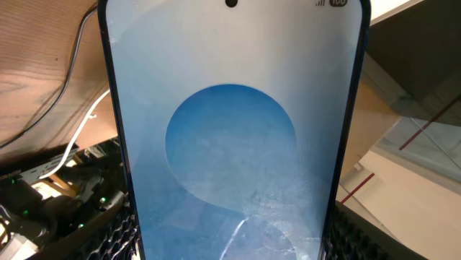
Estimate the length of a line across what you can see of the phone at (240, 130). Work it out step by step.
Real size ≈ 7.7 cm
Endpoints: (118, 130), (348, 130)
Size in pixels = 348 − 118 = 230 px
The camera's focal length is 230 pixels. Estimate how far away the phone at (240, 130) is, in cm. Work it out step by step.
Distance = focal length × real size / size in pixels = 230 × 7.7 / 230 = 7.7 cm
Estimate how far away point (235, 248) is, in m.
0.097
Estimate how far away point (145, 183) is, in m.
0.086
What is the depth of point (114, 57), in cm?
7.1
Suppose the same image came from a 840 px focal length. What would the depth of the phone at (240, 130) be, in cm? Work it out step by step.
Distance = focal length × real size / size in pixels = 840 × 7.7 / 230 = 28.1 cm
